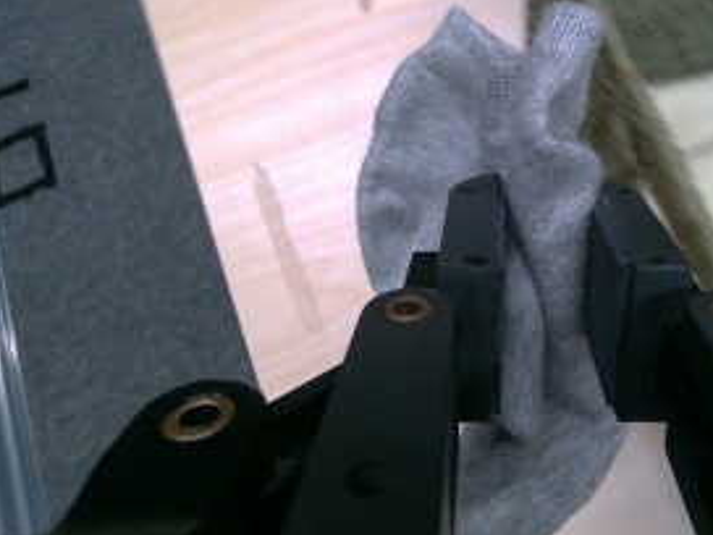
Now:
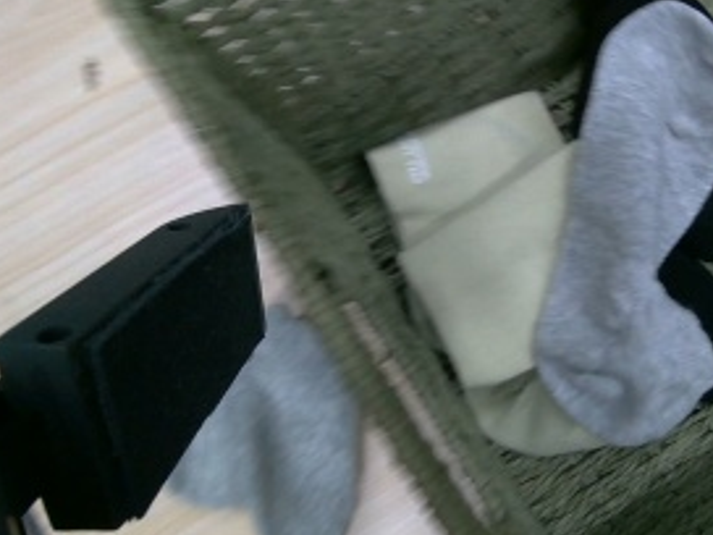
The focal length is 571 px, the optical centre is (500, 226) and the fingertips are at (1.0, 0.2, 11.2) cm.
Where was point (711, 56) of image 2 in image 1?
out of view
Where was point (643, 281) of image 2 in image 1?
out of view
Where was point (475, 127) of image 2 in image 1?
[704, 89]
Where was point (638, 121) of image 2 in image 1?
out of view
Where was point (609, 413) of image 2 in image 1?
out of view
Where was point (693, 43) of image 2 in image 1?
out of view
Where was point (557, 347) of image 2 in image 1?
out of view
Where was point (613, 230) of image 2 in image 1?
out of view
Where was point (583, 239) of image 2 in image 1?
out of view
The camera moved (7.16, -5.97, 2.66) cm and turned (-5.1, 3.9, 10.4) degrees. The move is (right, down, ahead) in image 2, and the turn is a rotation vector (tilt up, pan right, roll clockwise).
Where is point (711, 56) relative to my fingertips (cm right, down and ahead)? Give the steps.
In image 1: out of view, so can't triangulate
Estimated depth: about 20.2 cm
Right of the camera = (x - centre x) * depth / focal length = (711 - 500) * 20.2 / 571 = 7.5 cm
Down from the camera = (y - centre y) * depth / focal length = (56 - 226) * 20.2 / 571 = -6.0 cm
From the fingertips = (right, down, depth) - fingertips = (7.5, -6.0, 20.2) - (1.0, 0.2, 11.2) = (6.5, -6.2, 9.0) cm
Between the fingers? no
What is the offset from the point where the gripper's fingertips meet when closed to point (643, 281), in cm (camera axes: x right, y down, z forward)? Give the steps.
In image 1: out of view, so can't triangulate
Estimated depth: about 18.0 cm
Right of the camera = (x - centre x) * depth / focal length = (643 - 500) * 18.0 / 571 = 4.5 cm
Down from the camera = (y - centre y) * depth / focal length = (281 - 226) * 18.0 / 571 = 1.7 cm
From the fingertips = (right, down, depth) - fingertips = (4.5, 1.7, 18.0) - (1.0, 0.2, 11.2) = (3.5, 1.5, 6.8) cm
Between the fingers? no
